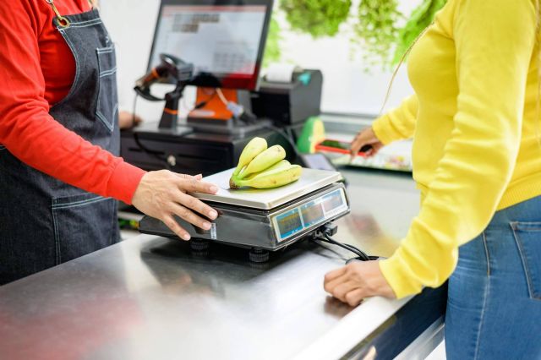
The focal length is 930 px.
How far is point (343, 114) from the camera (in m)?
3.03
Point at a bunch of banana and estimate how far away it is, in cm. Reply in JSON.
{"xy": [264, 166], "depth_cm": 171.3}
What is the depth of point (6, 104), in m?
1.64
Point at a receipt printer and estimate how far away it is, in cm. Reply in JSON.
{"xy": [288, 97], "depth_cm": 253.8}
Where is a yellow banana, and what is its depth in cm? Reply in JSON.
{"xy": [273, 177], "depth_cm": 170.0}
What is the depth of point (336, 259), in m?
1.72
